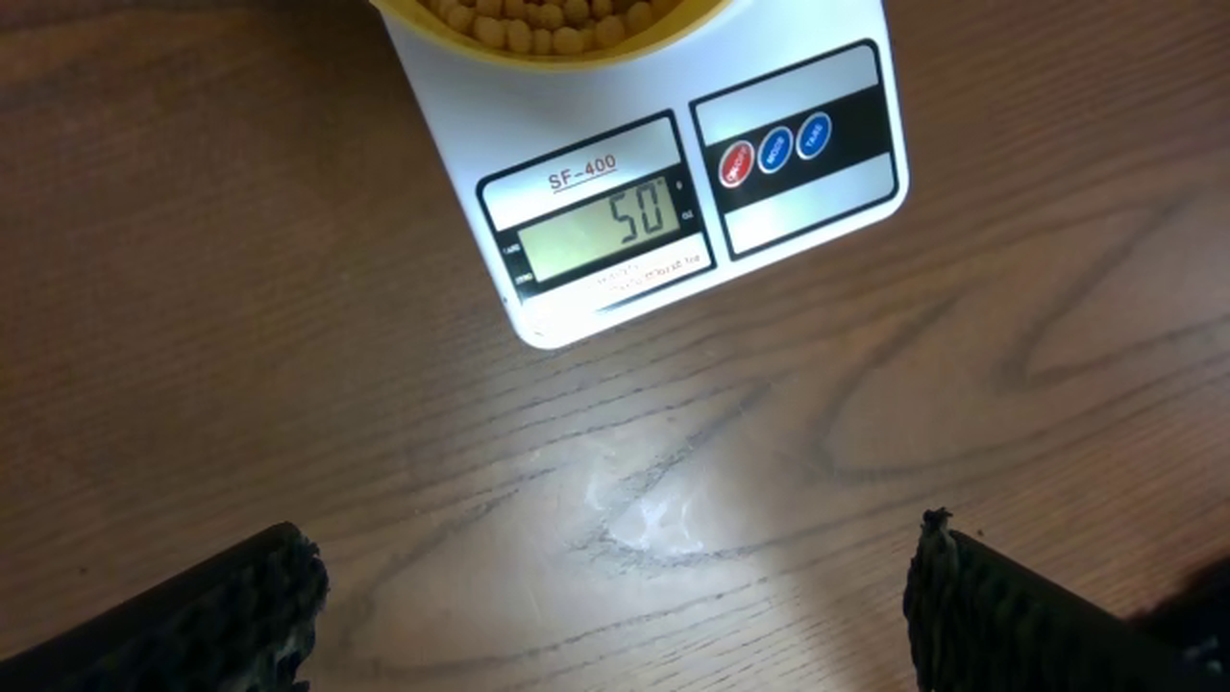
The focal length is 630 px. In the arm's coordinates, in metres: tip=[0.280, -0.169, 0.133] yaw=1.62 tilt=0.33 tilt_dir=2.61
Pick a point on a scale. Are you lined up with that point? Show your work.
Scale: pixel (656, 172)
Where the gripper would land: (546, 370)
Offset right in the picture ≈ 0.036 m
Offset up in the picture ≈ 0.070 m
Picture right, in the arm's axes = (cos(yaw), sin(yaw)) = (cos(1.62), sin(1.62)) = (-0.049, 0.999)
Picture up, in the arm's axes = (-sin(yaw), cos(yaw)) = (-0.999, -0.049)
Move = offset right × picture right + offset up × picture up = 0.036 × (-0.049, 0.999) + 0.070 × (-0.999, -0.049) = (-0.072, 0.033) m
Target = tip + move = (0.280, -0.169) + (-0.072, 0.033) = (0.208, -0.136) m
Distance to move = √((-0.072)² + 0.033²) = 0.079 m
Lined up (within 0.02 m)? 0.079 ≥ 0.02, so no
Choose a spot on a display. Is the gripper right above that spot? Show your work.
Display: pixel (629, 218)
Where the gripper would land: (546, 370)
Offset right in the picture ≈ 0.027 m
Offset up in the picture ≈ 0.055 m
Picture right, in the arm's axes = (cos(yaw), sin(yaw)) = (cos(1.62), sin(1.62)) = (-0.049, 0.999)
Picture up, in the arm's axes = (-sin(yaw), cos(yaw)) = (-0.999, -0.049)
Move = offset right × picture right + offset up × picture up = 0.027 × (-0.049, 0.999) + 0.055 × (-0.999, -0.049) = (-0.056, 0.024) m
Target = tip + move = (0.280, -0.169) + (-0.056, 0.024) = (0.224, -0.145) m
Distance to move = √((-0.056)² + 0.024²) = 0.061 m
Lined up (within 0.02 m)? 0.061 ≥ 0.02, so no
